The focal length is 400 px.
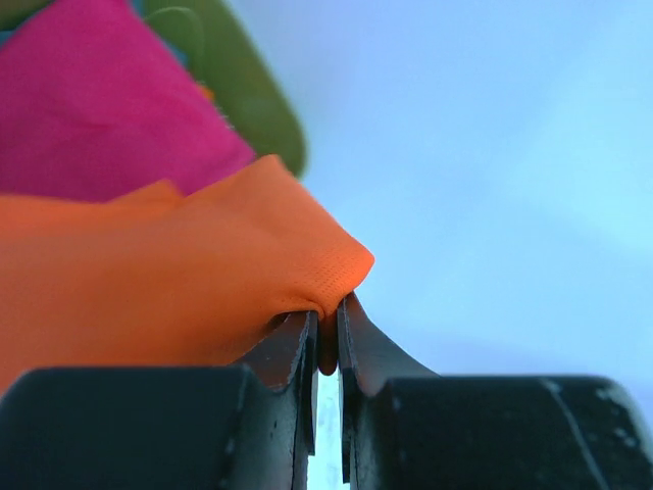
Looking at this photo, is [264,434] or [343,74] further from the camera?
[343,74]

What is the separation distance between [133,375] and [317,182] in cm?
59.9

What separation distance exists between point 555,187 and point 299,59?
0.356m

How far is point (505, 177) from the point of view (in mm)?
501

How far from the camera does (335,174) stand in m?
0.599

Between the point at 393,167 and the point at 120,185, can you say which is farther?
the point at 393,167

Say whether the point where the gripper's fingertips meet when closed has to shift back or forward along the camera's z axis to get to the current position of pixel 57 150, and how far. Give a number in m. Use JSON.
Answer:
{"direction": "forward", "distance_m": 0.201}

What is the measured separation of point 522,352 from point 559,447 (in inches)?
29.63

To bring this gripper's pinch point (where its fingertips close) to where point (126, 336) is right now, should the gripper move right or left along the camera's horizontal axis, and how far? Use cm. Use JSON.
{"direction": "left", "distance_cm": 8.1}

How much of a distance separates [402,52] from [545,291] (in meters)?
0.397

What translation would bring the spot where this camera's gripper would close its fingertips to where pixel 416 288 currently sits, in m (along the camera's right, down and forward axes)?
(0.146, 0.053, 0.539)

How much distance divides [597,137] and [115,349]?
493 millimetres

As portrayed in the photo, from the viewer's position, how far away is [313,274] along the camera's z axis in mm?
136

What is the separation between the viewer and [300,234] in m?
0.156

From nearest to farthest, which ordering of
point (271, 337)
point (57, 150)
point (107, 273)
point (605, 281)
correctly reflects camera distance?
1. point (271, 337)
2. point (107, 273)
3. point (57, 150)
4. point (605, 281)

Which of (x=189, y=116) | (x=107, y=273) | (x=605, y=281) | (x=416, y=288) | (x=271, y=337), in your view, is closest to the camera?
(x=271, y=337)

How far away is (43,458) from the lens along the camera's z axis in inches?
1.17

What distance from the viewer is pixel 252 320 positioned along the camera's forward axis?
139 millimetres

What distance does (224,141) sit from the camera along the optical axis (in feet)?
1.425

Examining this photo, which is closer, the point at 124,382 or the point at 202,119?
the point at 124,382

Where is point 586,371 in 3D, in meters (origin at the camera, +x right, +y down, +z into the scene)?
(0.424, 0.208, 0.661)

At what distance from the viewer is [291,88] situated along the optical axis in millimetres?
535

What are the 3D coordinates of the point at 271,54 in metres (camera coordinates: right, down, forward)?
(-0.078, -0.248, 0.514)

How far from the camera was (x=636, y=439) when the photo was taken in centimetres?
3.1

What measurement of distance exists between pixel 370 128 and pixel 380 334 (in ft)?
1.539

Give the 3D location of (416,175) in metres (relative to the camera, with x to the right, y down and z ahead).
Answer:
(0.115, -0.098, 0.548)

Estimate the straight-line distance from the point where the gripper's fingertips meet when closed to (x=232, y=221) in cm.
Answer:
5.5
